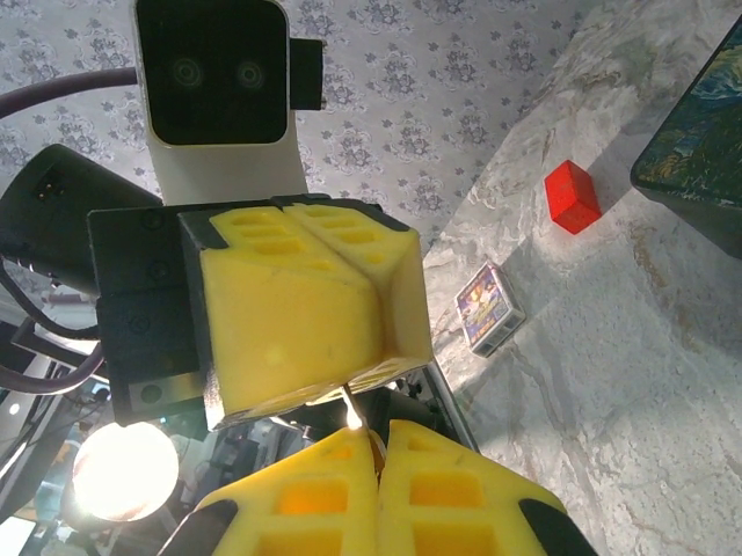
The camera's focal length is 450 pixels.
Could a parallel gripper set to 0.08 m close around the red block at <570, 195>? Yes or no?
yes

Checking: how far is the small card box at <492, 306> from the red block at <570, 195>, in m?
About 0.121 m apart.

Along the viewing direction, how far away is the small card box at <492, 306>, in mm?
Maybe 430 mm.

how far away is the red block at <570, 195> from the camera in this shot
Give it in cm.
Close to 38.1 cm.

